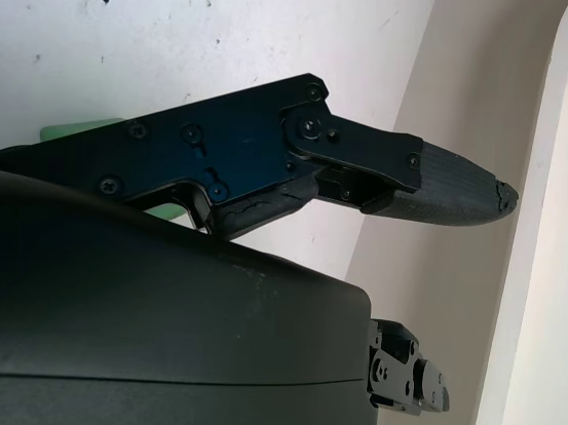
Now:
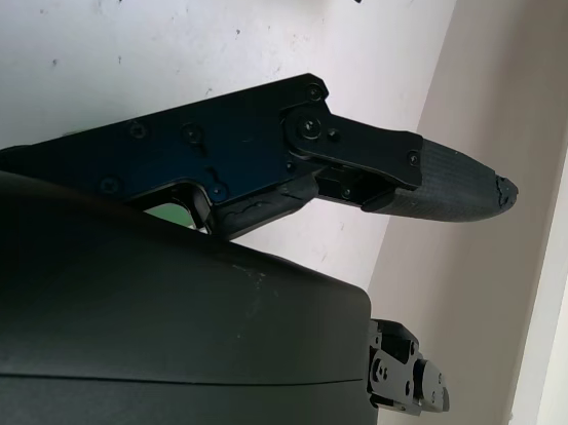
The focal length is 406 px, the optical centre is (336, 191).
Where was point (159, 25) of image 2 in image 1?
[142, 29]
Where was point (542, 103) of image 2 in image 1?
[504, 126]
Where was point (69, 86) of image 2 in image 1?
[50, 82]
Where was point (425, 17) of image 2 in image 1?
[397, 40]
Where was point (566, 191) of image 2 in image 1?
[525, 210]
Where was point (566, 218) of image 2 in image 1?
[525, 235]
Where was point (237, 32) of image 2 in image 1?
[217, 41]
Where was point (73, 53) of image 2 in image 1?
[56, 51]
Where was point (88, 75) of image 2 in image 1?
[70, 73]
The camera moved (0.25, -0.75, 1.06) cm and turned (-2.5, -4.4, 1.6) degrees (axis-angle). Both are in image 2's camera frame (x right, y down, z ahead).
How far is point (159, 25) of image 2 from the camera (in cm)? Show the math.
Same point in image 1: (142, 29)
Lens distortion: small
With the camera's turn undone = (142, 29) rotated by (2.5, 4.4, -1.6) degrees = (171, 19)
Parallax in x = 171 − 159 = 12 px
Pixels from centre = 171 − 336 = -165 px
Depth = (focal length × move right − pixels from centre × move ahead) ÷ parallax = (406 × 0.25 − (-165) × 1.06) ÷ 12 = (101.5 − (-174.9)) ÷ 12 = 276.4 ÷ 12 = 23.0 cm
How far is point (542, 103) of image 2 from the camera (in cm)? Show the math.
Same point in image 1: (504, 126)
Lens distortion: small
With the camera's turn undone = (504, 126) rotated by (2.5, 4.4, -1.6) degrees = (541, 100)
Parallax in y = 100 − 103 = -3 px, too small to triangulate
Depth by eye ≈ 77.0 cm
